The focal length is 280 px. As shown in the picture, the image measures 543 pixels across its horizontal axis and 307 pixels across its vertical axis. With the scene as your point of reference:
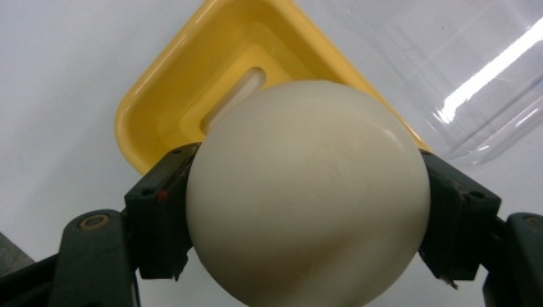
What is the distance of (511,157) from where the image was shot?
0.465ft

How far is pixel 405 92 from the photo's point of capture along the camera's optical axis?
139 millimetres

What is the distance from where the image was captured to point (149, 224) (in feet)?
0.223

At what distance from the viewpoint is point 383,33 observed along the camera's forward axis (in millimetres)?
134

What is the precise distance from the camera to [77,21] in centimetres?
14.4

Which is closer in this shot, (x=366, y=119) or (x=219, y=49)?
(x=366, y=119)

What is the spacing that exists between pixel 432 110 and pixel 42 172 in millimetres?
220

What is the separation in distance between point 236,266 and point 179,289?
0.392 feet

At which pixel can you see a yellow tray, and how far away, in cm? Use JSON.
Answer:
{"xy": [159, 96], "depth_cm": 11.9}

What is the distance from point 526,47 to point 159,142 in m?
0.179

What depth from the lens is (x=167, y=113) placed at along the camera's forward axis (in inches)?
5.15

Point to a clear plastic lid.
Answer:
(475, 77)

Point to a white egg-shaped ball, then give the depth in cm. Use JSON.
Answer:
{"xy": [307, 192], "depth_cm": 6.8}

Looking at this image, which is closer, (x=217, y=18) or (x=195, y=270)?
(x=217, y=18)

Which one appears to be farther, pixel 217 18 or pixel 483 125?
pixel 483 125

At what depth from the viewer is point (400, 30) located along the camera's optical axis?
5.26 inches

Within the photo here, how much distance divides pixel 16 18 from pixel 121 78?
0.063m

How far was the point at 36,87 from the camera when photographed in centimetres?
15.3

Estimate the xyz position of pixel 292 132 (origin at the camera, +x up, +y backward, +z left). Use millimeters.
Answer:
(5, -67, -5)

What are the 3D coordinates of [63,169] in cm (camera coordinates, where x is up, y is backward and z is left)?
(-0.9, -16.2, 12.2)
